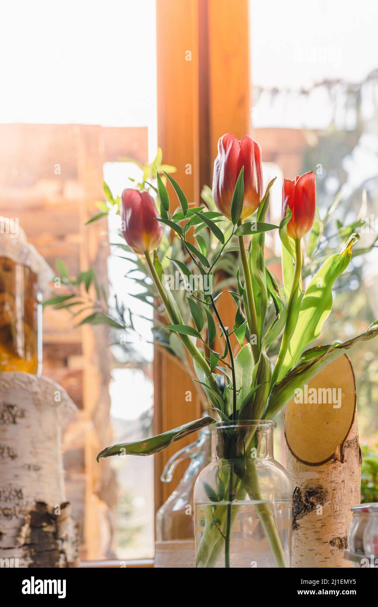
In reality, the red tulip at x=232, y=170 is 36 mm wide.
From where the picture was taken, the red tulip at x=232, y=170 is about 679 mm away.
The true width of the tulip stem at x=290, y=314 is 7 mm.
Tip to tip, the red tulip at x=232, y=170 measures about 61 mm.
